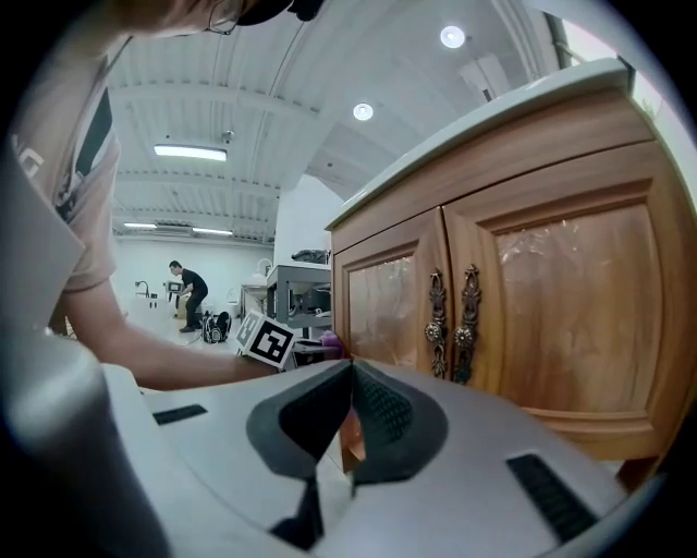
**Question:** Estimate the camera's range to the cabinet handles at column 464, row 335.
1. 3 inches
2. 5 inches
3. 9 inches
**Answer:** 2

**Question:** For the log: distance between the point at column 452, row 155 and the cabinet handles at column 464, row 335?
1. 2 inches
2. 4 inches
3. 9 inches
4. 19 inches
**Answer:** 3

**Question:** Estimate how far from the lens the point at column 237, row 360 is.
1. 9 inches
2. 17 inches
3. 4 inches
**Answer:** 1

**Question:** Is the point at column 352, row 262 less than 30 inches out from the lens?
1. No
2. Yes
**Answer:** 2

**Question:** So how far away from us is the point at column 374, row 310 in this picture?
1. 40 inches
2. 21 inches
3. 11 inches
**Answer:** 3

**Question:** Say how far the point at column 381, row 331 is from the point at column 457, row 377.
1. 6 inches
2. 8 inches
**Answer:** 1

**Question:** ok so the point at column 381, row 331 and the point at column 317, row 273, which one is further away from the camera in this shot
1. the point at column 317, row 273
2. the point at column 381, row 331
**Answer:** 1

**Question:** The point at column 374, row 310 from the point at column 317, row 273, distance?
1. 114 inches
2. 46 inches
3. 72 inches
4. 29 inches
**Answer:** 4

